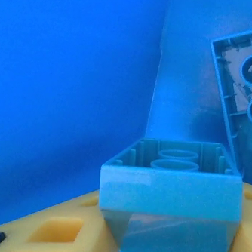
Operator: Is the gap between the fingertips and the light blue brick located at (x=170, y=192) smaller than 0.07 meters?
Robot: Yes.
